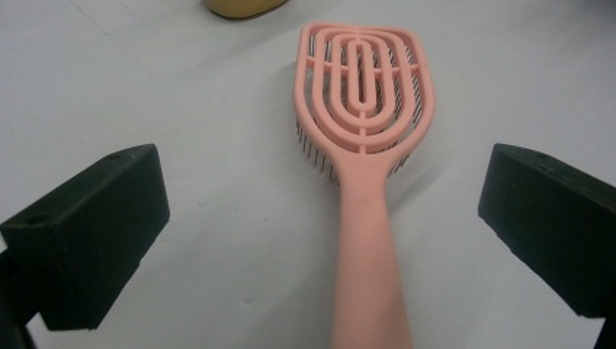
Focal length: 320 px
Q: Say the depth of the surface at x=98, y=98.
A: approximately 20.1 centimeters
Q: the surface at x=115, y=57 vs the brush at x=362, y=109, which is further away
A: the surface at x=115, y=57
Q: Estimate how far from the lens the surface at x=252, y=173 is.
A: approximately 17.1 centimeters
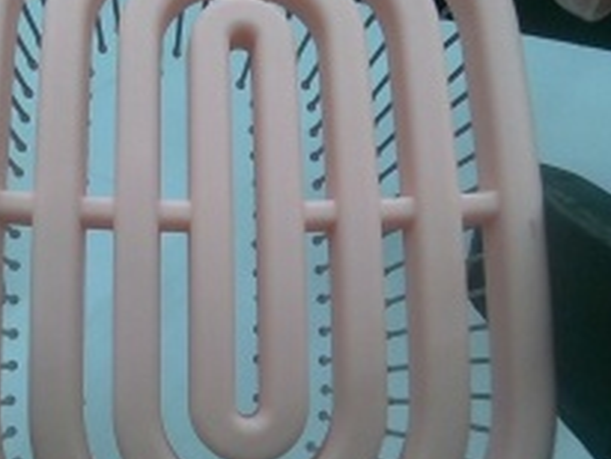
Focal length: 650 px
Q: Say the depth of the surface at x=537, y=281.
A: approximately 9.0 centimeters
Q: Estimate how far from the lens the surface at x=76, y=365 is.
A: approximately 7.3 centimeters
